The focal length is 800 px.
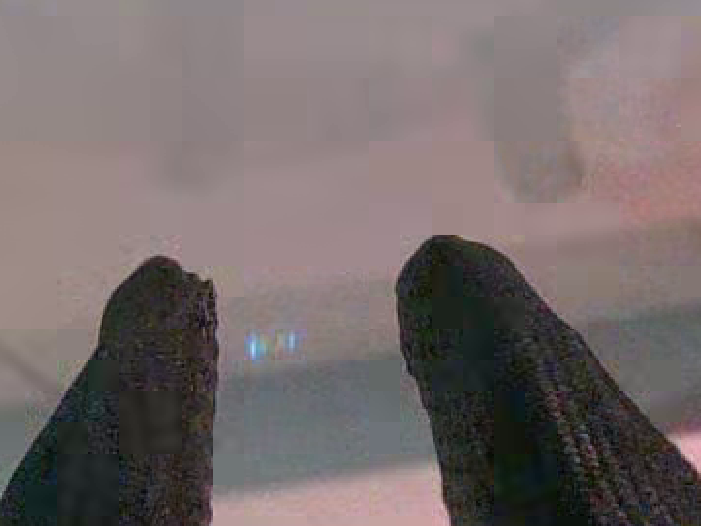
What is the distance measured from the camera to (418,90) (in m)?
0.180

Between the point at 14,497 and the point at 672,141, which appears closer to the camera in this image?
the point at 14,497

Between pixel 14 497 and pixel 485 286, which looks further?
pixel 485 286

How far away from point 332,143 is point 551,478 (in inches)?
5.50

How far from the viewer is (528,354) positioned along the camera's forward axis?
0.241ft

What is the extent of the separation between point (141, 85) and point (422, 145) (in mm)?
81

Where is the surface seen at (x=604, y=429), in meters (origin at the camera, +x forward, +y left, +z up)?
(0.068, -0.021, -0.014)

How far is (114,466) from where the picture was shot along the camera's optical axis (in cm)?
6.4

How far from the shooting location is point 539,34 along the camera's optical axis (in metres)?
0.166

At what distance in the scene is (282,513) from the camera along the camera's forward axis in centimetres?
63.3

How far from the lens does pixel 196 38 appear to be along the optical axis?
0.143 m

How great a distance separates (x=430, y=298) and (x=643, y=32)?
0.355 ft

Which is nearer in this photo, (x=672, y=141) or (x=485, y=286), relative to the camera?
(x=485, y=286)

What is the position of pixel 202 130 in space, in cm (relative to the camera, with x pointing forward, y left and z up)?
(17.9, 3.5, 3.1)

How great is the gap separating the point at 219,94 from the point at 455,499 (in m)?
0.108

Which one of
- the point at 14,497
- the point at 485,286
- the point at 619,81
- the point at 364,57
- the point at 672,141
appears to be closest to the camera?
the point at 14,497

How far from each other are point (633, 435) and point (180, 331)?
0.044m

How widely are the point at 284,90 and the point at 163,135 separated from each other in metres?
0.032

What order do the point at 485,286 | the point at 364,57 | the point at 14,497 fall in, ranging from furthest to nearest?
1. the point at 364,57
2. the point at 485,286
3. the point at 14,497

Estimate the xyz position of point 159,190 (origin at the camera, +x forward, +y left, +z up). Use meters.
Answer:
(0.207, 0.052, 0.019)

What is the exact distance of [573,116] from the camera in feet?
0.681

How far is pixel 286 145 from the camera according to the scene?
19.4 cm

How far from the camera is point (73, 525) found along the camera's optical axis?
0.060m
